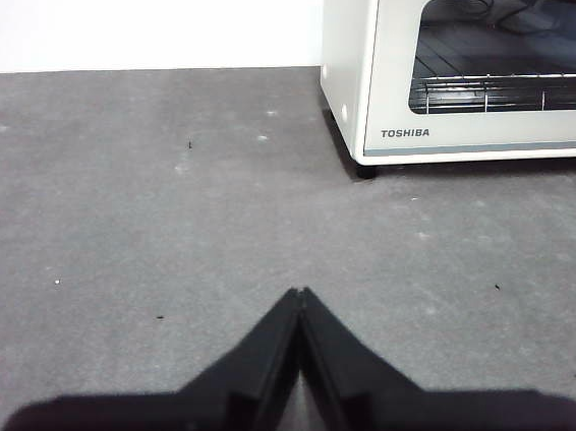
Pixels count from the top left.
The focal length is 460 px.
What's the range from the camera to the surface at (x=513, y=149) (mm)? I'd estimate 402 millimetres.
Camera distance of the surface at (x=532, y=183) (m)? 0.420 metres, roughly.
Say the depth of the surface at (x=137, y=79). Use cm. It's roughly 64.6 centimetres from the lens.
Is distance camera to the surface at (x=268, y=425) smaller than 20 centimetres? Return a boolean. true
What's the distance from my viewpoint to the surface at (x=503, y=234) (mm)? The surface at (x=503, y=234) sits about 355 millimetres away.
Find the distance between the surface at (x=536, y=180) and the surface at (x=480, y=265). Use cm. Close to 15.4 centimetres.
